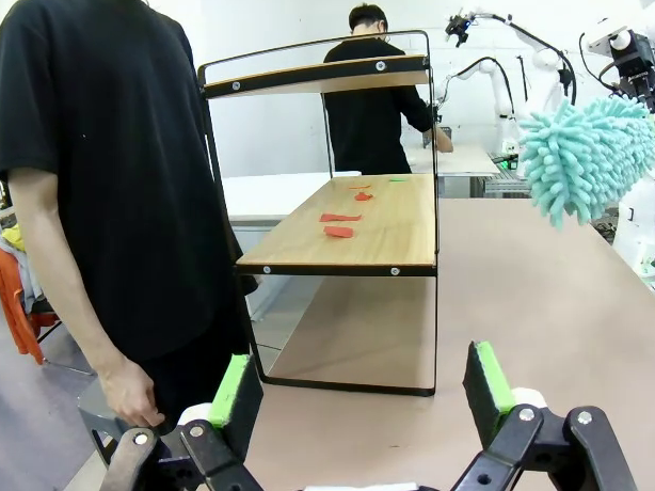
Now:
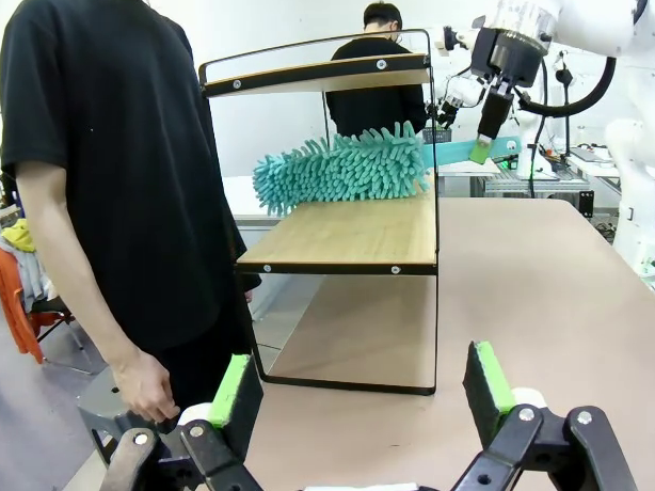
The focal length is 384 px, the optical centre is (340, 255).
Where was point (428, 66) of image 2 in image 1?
[427, 67]
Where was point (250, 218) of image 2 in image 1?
[250, 218]
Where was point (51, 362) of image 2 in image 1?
[51, 363]
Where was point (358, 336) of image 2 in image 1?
[358, 337]
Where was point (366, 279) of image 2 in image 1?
[366, 279]
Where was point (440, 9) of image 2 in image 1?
[439, 9]
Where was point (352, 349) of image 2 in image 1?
[352, 350]
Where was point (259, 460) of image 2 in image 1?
[259, 461]
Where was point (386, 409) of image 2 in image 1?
[386, 410]
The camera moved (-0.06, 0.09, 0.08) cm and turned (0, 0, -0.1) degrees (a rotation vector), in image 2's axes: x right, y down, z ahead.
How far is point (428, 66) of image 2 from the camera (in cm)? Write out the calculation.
Match in image 1: (427, 67)
Lens distortion: too large to triangulate
Depth ≈ 27.5 cm
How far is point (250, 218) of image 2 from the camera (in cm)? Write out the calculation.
Match in image 1: (250, 218)
Lens distortion: small
With the camera's turn undone = (250, 218) rotated by (0, 0, 0.1) degrees = (250, 218)
Disparity in x = 250 - 250 = 0 px, too small to triangulate
Depth ≈ 122.7 cm
